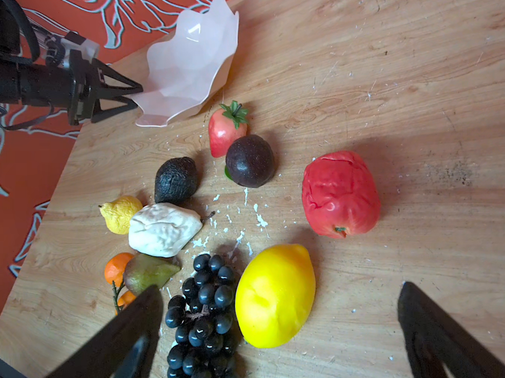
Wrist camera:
If this photo were cut into a left photo and a right photo, which one, left or right, would the red wrinkled fruit @ column 340, row 196 mostly fit into?
Answer: right
If the large lemon @ column 275, row 287 tows the smooth yellow lemon @ column 119, row 210 behind it, which way is the pair heading in the image, left or right?
Answer: right
Which half of the photo could be discarded by mistake without losing the red wrinkled fruit @ column 340, row 196, left or right?
Answer: left
Would the red wrinkled fruit @ column 340, row 196 take up less of the picture if it were relocated to the smooth yellow lemon @ column 119, row 210's position?
Answer: yes
If you cut the photo vertically between the smooth yellow lemon @ column 119, row 210 and the large lemon @ column 275, row 287, would the large lemon @ column 275, row 287 be on the right-hand piece?
Answer: yes
